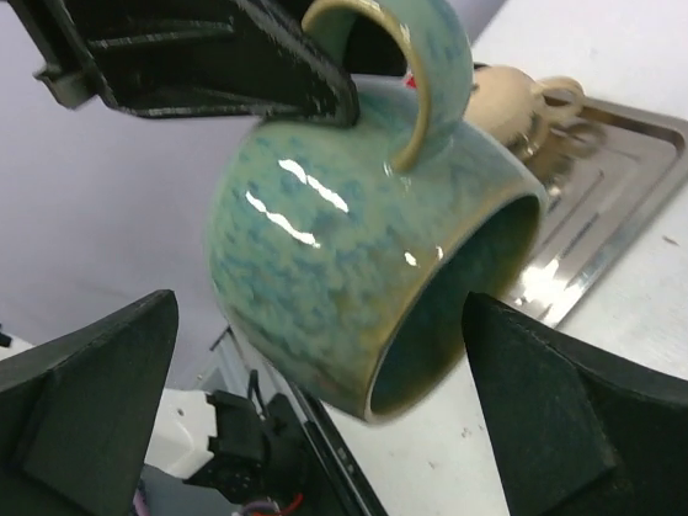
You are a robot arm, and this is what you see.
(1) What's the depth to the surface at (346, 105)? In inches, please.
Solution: Roughly 5.0 inches from the viewpoint.
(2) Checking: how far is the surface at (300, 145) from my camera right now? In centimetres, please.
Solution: I'd estimate 13.6 centimetres.
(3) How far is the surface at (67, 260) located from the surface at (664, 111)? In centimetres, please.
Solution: It comes to 69.8 centimetres.
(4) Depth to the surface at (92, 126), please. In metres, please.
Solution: 0.560 metres from the camera.
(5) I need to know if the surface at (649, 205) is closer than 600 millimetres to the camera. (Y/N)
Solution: Y.
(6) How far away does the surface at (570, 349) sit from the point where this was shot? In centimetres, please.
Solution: Its depth is about 9.9 centimetres.
